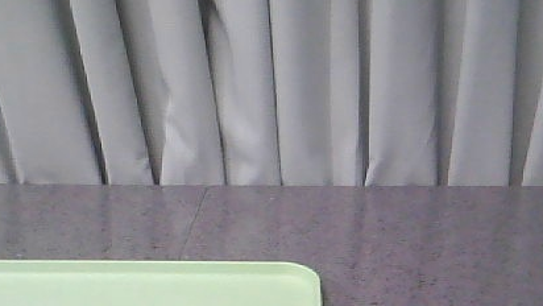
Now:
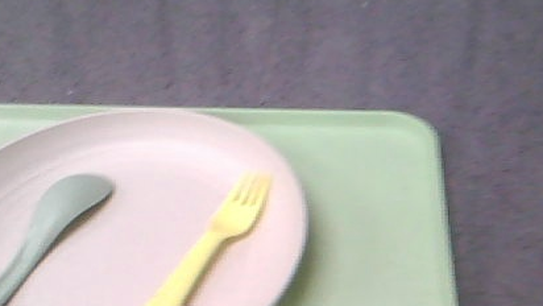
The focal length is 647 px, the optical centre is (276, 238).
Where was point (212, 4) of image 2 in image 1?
[148, 197]
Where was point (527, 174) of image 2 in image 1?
[389, 305]
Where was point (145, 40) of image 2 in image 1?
[88, 219]
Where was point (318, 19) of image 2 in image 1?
[232, 207]
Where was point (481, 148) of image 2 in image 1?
[355, 289]
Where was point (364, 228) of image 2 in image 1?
out of view
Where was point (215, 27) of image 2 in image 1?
[148, 211]
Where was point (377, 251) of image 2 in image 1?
out of view
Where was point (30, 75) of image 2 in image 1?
out of view
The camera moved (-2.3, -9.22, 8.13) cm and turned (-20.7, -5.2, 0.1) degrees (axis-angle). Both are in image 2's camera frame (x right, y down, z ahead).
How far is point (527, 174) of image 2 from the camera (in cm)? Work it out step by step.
Same point in image 1: (389, 305)
Lens distortion: small
Without the rotation = (389, 305) rotated by (20.7, 5.2, -0.1) degrees = (455, 66)
Parallax in y = 66 - 174 = -108 px
Pixels from centre = 66 - 238 = -172 px
Depth = (focal length * move down - pixels from centre * move ahead) / parallax = (647 * (-9.22) - (-172) * 8.13) / (-108) = (-5965.34 - (-1398.36)) / (-108) = -4566.98 / (-108) = 42.3 cm
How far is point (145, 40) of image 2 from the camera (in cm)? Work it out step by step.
Same point in image 1: (88, 219)
Lens distortion: small
Without the rotation = (88, 219) rotated by (20.7, 5.2, -0.1) degrees = (138, -25)
Parallax in y = -25 - 40 = -65 px
Pixels from centre = -25 - 238 = -263 px
Depth = (focal length * move down - pixels from centre * move ahead) / parallax = (647 * (-9.22) - (-263) * 8.13) / (-65) = (-5965.34 - (-2138.19)) / (-65) = -3827.15 / (-65) = 58.9 cm
